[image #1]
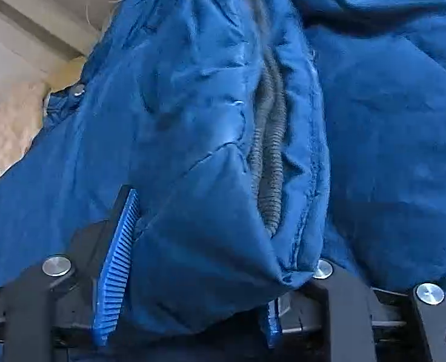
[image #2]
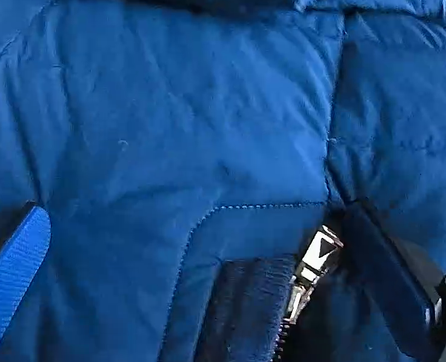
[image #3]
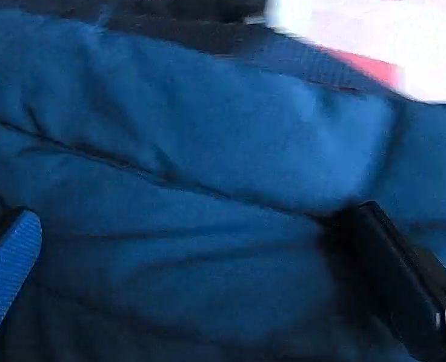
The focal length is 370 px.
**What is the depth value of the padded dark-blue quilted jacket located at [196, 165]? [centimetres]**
Around 10.6 cm.

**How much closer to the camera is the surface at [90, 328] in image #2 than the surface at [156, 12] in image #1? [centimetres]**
16.0 cm.

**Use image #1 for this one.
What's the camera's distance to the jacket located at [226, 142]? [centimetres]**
Around 8.4 cm.

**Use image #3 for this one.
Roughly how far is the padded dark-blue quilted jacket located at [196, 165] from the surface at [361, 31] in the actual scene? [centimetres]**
Around 14.2 cm.

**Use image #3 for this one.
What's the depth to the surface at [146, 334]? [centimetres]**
Around 9.4 cm.

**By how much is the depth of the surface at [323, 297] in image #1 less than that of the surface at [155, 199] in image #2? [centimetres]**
3.8 cm.

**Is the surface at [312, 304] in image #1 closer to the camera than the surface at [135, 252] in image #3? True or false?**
True.

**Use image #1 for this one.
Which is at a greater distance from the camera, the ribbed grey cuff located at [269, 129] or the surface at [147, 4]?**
The surface at [147, 4].

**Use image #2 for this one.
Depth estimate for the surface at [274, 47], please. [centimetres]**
Around 13.2 cm.

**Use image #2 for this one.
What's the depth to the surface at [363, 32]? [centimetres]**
Around 13.5 cm.

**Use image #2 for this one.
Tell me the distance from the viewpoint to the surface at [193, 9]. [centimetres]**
Around 13.9 cm.

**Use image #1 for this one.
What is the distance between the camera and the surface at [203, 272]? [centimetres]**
Around 8.2 cm.

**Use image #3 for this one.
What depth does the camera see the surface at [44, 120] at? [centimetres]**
Around 11.3 cm.

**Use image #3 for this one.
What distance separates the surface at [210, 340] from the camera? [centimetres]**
Around 9.3 cm.

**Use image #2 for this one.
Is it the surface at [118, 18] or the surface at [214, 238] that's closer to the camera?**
The surface at [214, 238].

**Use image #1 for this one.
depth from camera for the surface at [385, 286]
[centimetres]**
Around 8.9 cm.

